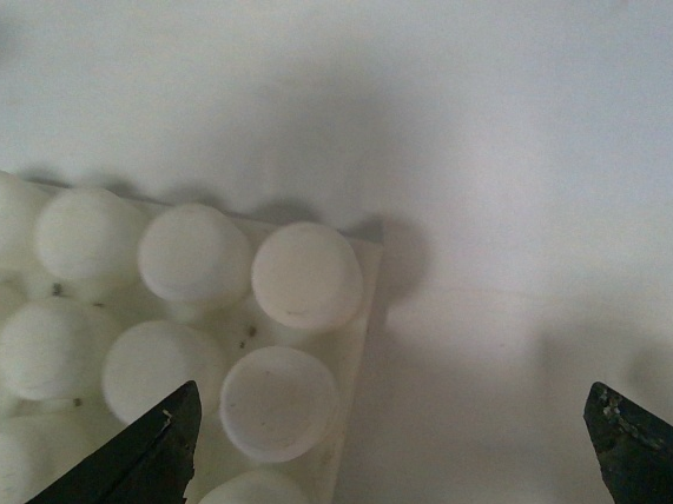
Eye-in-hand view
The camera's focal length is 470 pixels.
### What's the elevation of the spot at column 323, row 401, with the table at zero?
Approximately 2.8 cm.

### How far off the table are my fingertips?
Approximately 3.3 cm.

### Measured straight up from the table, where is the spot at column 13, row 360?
Approximately 3.2 cm.

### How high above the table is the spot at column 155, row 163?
Approximately 0.0 cm.

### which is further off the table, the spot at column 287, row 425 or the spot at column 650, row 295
The spot at column 287, row 425.

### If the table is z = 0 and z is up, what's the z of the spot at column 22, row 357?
Approximately 3.2 cm.

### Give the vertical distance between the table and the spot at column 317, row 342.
Approximately 1.6 cm.

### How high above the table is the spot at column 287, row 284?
Approximately 2.9 cm.

